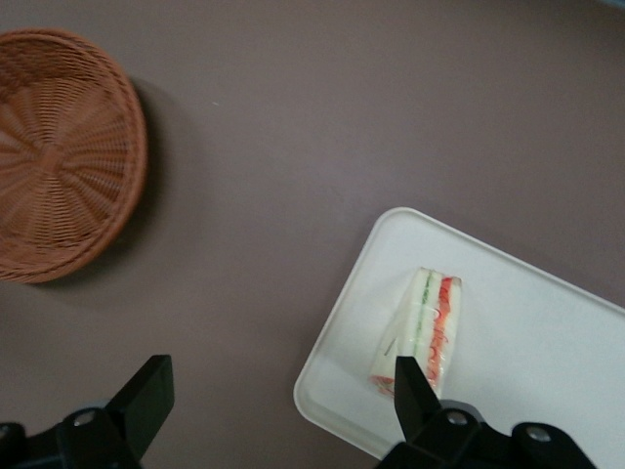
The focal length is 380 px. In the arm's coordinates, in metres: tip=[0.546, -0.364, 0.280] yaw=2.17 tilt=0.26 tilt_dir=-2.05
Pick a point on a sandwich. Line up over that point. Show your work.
Sandwich: pixel (421, 327)
Going straight down, the gripper lands at: (333, 298)
Gap right in the image ~ 0.090 m
Gap up in the image ~ -0.021 m
Image right, in the arm's axes = (cos(yaw), sin(yaw)) = (cos(2.17), sin(2.17)) = (-0.564, 0.826)
Image up, in the arm's axes = (-sin(yaw), cos(yaw)) = (-0.826, -0.564)
Move = gap right * image right + gap up * image up = 0.090 * (-0.564, 0.826) + (-0.021) * (-0.826, -0.564) = (-0.033, 0.086) m
Goal = tip + move = (0.546, -0.364) + (-0.033, 0.086) = (0.513, -0.278) m
Length of the move = sqrt((-0.033)**2 + 0.086**2) = 0.092 m
Already lined up (within 0.02 m)? 0.092 >= 0.02, so no
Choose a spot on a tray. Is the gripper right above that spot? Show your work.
Tray: pixel (547, 341)
Going straight down, the gripper lands at: (333, 298)
Gap right in the image ~ 0.232 m
Gap up in the image ~ -0.046 m
Image right, in the arm's axes = (cos(yaw), sin(yaw)) = (cos(2.17), sin(2.17)) = (-0.564, 0.826)
Image up, in the arm's axes = (-sin(yaw), cos(yaw)) = (-0.826, -0.564)
Move = gap right * image right + gap up * image up = 0.232 * (-0.564, 0.826) + (-0.046) * (-0.826, -0.564) = (-0.093, 0.218) m
Goal = tip + move = (0.546, -0.364) + (-0.093, 0.218) = (0.453, -0.146) m
Length of the move = sqrt((-0.093)**2 + 0.218**2) = 0.237 m
Lined up (within 0.02 m)? 0.237 >= 0.02, so no
